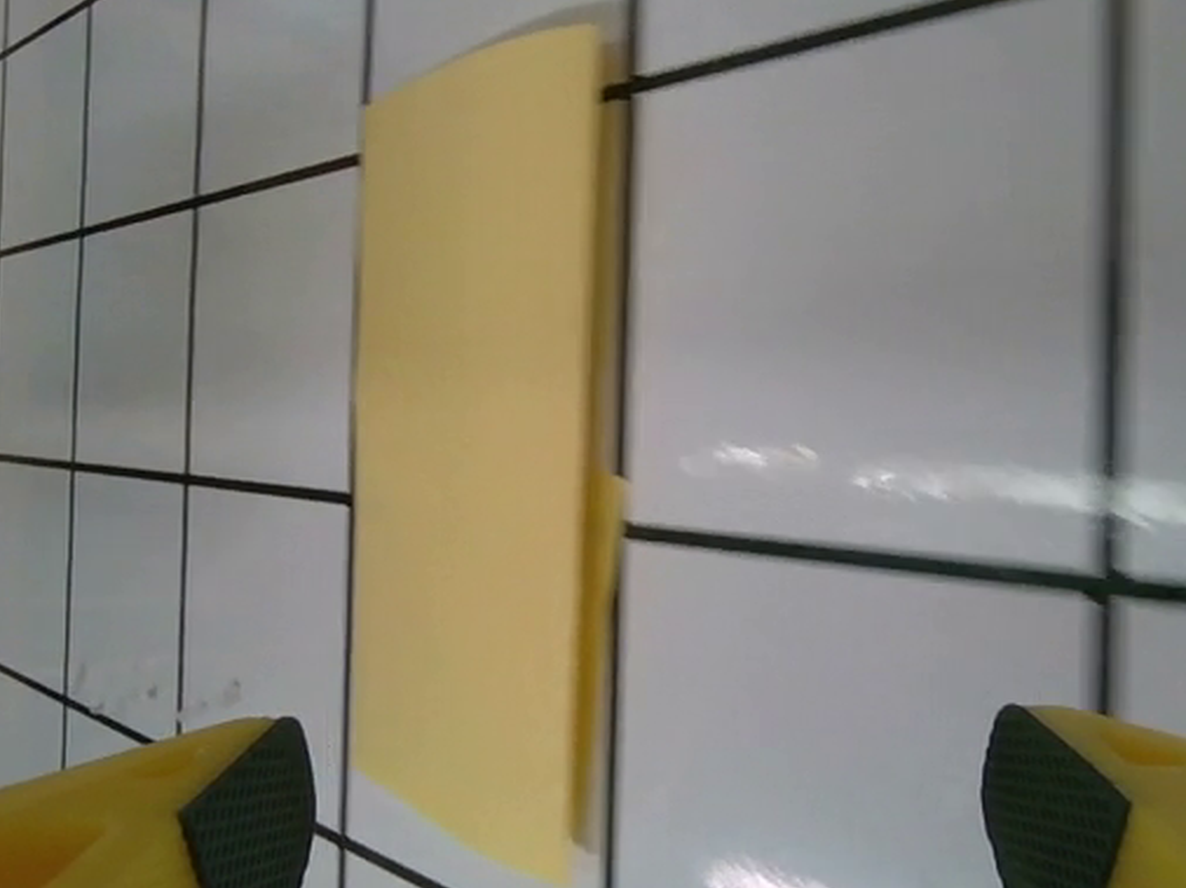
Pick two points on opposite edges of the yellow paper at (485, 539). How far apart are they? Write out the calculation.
Physical span ≈ 20.4 cm
Endpoints: (485, 50), (485, 851)
Span in the image = 851 - 50 = 801 px
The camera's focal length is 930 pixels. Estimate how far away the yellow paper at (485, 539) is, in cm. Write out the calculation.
Depth = focal length * physical span / span in the image = 930 * 20.4 / 801 = 23.7 cm
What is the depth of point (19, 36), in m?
0.443
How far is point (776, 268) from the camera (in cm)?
18.5
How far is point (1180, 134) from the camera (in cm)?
14.1
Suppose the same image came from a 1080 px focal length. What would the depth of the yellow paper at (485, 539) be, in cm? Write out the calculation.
Depth = focal length * physical span / span in the image = 1080 * 20.4 / 801 = 27.5 cm
